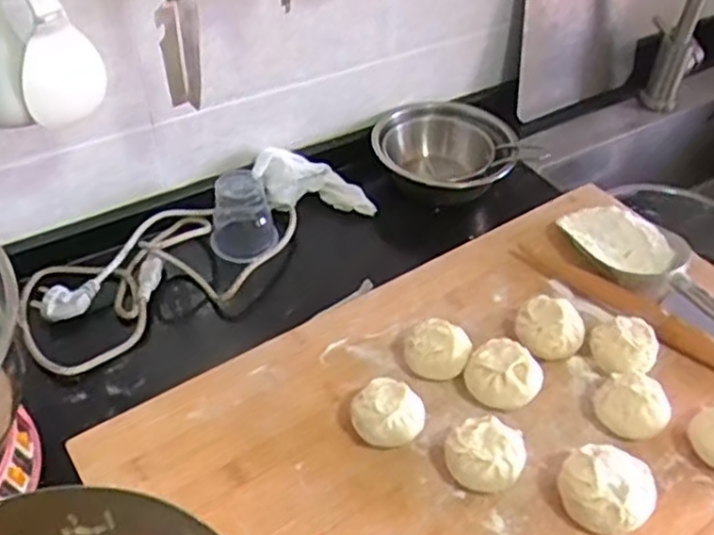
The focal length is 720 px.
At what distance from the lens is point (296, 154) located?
839 mm

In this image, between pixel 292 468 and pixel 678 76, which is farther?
pixel 678 76

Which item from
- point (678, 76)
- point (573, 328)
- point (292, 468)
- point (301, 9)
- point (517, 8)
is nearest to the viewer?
point (292, 468)

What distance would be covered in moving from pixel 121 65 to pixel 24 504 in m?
0.404

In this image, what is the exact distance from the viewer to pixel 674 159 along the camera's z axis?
3.695 ft

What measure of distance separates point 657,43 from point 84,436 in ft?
2.770

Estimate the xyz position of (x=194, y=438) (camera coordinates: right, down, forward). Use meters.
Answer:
(-0.138, 0.145, 0.610)

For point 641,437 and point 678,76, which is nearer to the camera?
point 641,437

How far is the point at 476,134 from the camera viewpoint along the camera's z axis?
0.861 meters

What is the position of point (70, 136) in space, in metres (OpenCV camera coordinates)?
(-0.278, -0.128, 0.696)

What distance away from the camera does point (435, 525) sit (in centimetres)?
56.3

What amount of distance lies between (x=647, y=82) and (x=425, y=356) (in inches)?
23.47

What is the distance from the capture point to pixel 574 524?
56.3 cm

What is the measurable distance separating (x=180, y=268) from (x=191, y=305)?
1.75 inches

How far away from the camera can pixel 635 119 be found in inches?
39.51

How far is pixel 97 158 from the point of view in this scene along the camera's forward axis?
0.735 m

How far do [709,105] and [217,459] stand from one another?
2.962ft

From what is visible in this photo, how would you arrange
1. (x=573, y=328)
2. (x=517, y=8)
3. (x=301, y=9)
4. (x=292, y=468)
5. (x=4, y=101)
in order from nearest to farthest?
(x=4, y=101), (x=292, y=468), (x=573, y=328), (x=301, y=9), (x=517, y=8)

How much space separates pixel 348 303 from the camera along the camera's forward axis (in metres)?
0.720

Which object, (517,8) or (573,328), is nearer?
(573,328)

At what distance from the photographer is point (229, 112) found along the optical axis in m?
0.774

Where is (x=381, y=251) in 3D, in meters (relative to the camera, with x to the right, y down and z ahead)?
(0.029, -0.020, 0.863)

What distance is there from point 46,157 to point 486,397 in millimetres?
477
